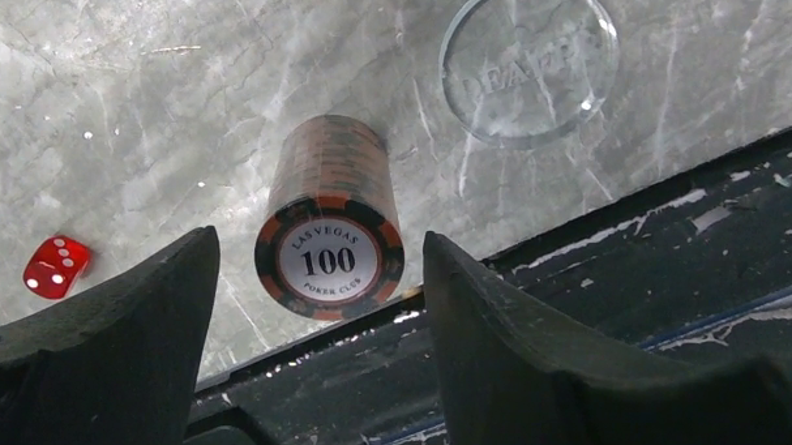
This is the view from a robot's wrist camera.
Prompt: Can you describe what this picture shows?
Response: A stack of orange and black poker chips stands between two dark gripper fingers on a grey marbled surface, with a red die and a clear dealer disc nearby.

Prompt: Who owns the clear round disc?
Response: The photo gives no way to tell who owns it.

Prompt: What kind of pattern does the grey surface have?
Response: Marble-like, with pale veins

Prompt: nearer the camera? the die seen at 56,268 or the chip roll seen at 332,218
Reply in plain English.
Response: Closer: the chip roll

Prompt: Before the grasp: does the die seen at 56,268 fit within a 1.3 cm grip aperture?
Response: No.

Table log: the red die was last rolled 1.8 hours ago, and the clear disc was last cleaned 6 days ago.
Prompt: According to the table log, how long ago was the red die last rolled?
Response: 1.8 hours ago

